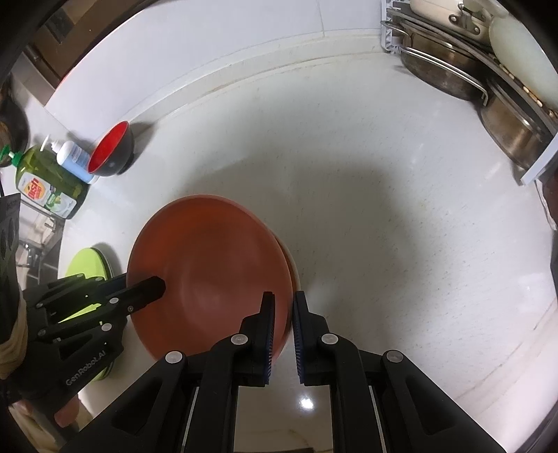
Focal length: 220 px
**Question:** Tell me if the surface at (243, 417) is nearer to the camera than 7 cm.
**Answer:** no

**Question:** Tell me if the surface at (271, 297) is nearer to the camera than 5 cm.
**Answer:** no

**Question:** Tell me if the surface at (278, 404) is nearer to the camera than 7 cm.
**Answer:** no

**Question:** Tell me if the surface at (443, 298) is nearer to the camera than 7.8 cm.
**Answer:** no

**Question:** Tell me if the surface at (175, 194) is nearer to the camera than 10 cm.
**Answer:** no

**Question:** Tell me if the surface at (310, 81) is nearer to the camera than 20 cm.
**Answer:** no

